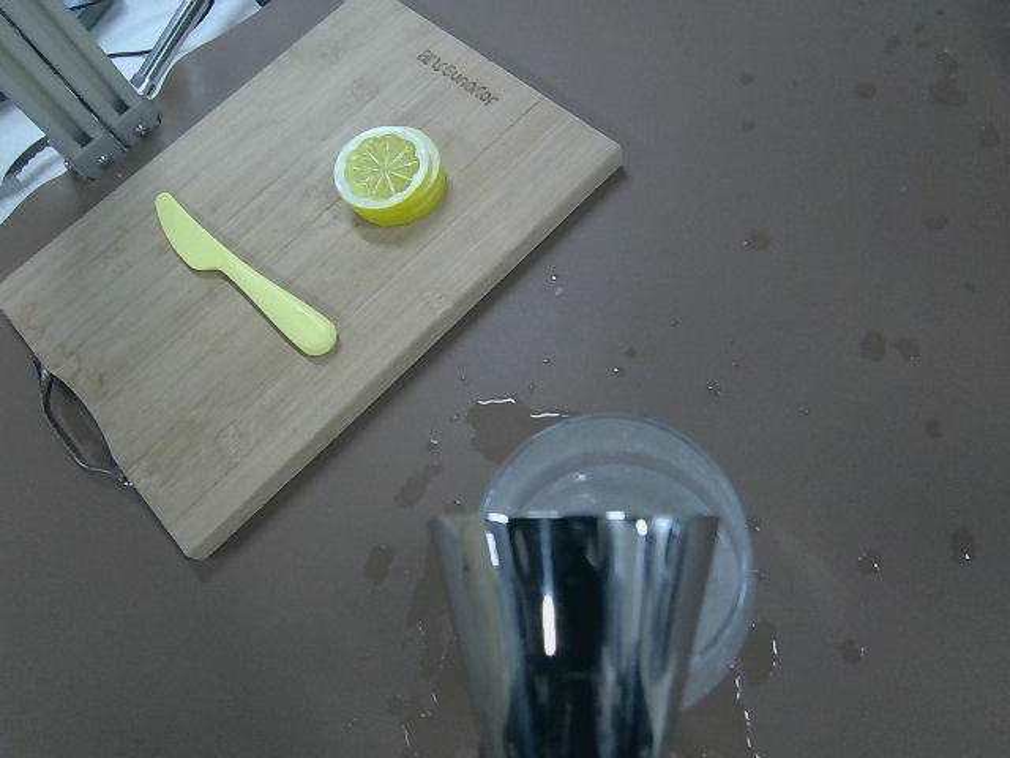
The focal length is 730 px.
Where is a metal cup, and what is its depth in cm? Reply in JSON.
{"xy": [573, 608], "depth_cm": 12.0}
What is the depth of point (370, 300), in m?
0.416
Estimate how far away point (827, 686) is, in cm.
32.2
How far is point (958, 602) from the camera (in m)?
0.326
